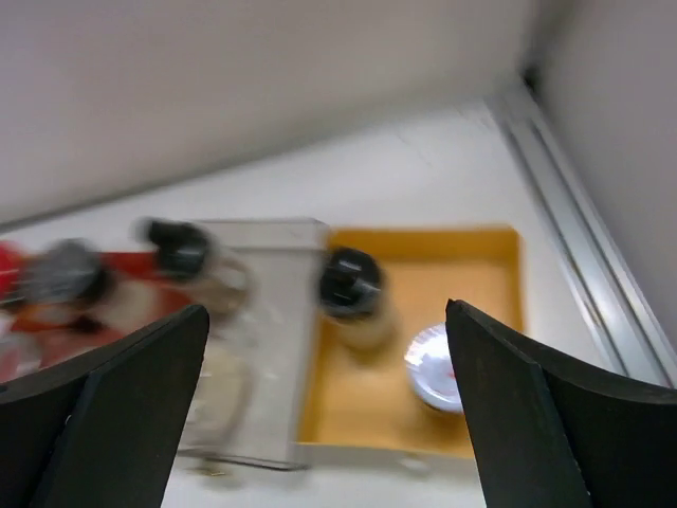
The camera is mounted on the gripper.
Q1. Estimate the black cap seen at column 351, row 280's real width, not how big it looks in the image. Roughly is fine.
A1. 5 centimetres

